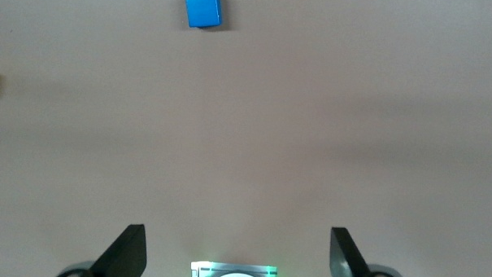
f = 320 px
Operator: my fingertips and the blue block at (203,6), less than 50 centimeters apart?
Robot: Yes.
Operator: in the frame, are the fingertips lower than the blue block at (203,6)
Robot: Yes.
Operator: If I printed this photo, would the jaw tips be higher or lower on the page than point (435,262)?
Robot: Higher.
